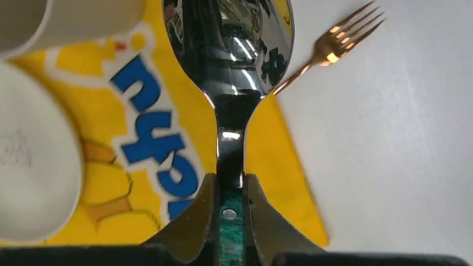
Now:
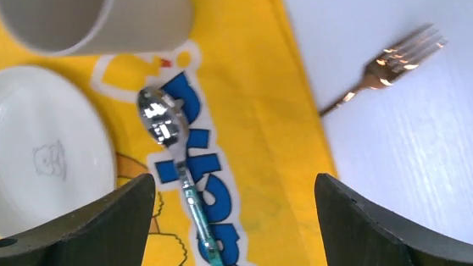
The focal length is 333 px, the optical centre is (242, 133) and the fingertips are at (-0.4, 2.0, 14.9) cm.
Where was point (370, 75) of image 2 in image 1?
[319, 52]
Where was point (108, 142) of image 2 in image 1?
[70, 129]
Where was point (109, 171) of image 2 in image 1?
[75, 157]
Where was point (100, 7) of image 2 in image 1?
[45, 6]
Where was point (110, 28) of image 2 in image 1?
[55, 24]
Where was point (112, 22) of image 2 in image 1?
[56, 19]
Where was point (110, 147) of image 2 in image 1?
[73, 134]
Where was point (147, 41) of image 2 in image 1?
[96, 28]
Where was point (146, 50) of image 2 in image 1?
[96, 37]
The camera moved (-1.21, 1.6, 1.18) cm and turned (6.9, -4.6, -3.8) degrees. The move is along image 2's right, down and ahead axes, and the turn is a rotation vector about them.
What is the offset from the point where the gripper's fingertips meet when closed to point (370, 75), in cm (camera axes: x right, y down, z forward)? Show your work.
Match in image 1: (319, 52)
Lens distortion: small
Corrected for the turn = (319, 52) rotated by (-6.9, 4.6, 3.8) degrees = (350, 98)
Disparity in y = 98 - 75 = 23 px
Pixels from centre = 98 - 133 = -35 px
Depth = (focal length · move down - pixels from centre · move ahead) / disparity = (333 · 1.6 - (-35) · 1.18) / 23 = (532.8 - (-41.3)) / 23 = 574.1 / 23 = 25.0 cm
Right of the camera = (x - centre x) · depth / focal length = (370 - 242) · 25.0 / 333 = 9.6 cm
Down from the camera = (y - centre y) · depth / focal length = (75 - 133) · 25.0 / 333 = -4.4 cm
From the fingertips = (right, down, depth) - fingertips = (9.6, -4.4, 25.0) - (-0.4, 2.0, 14.9) = (10.0, -6.4, 10.1) cm
Would the fingertips close on that exact spot? no
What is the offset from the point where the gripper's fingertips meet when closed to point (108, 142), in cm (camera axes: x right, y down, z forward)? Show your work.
Match in image 1: (70, 129)
Lens distortion: small
Corrected for the turn = (70, 129) rotated by (-6.9, 4.6, 3.8) degrees = (101, 158)
Disparity in y = 158 - 142 = 16 px
Pixels from centre = 158 - 133 = 25 px
Depth = (focal length · move down - pixels from centre · move ahead) / disparity = (333 · 1.6 - 25 · 1.18) / 16 = (532.8 - 29.5) / 16 = 503.3 / 16 = 31.5 cm
Right of the camera = (x - centre x) · depth / focal length = (108 - 242) · 31.5 / 333 = -12.7 cm
Down from the camera = (y - centre y) · depth / focal length = (142 - 133) · 31.5 / 333 = 0.9 cm
From the fingertips = (right, down, depth) - fingertips = (-12.7, 0.9, 31.5) - (-0.4, 2.0, 14.9) = (-12.3, -1.1, 16.6) cm
Would the fingertips close on that exact spot? no
